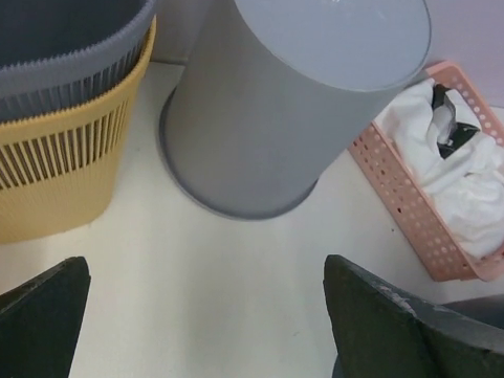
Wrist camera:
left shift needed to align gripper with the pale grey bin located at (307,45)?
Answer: No
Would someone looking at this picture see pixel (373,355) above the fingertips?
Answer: No
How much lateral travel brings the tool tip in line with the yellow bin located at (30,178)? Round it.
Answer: Left 13 cm
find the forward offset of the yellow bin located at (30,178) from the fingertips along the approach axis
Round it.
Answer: ~13 cm
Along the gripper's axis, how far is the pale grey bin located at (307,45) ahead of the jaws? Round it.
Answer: ~23 cm
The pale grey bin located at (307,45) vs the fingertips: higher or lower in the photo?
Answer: Higher
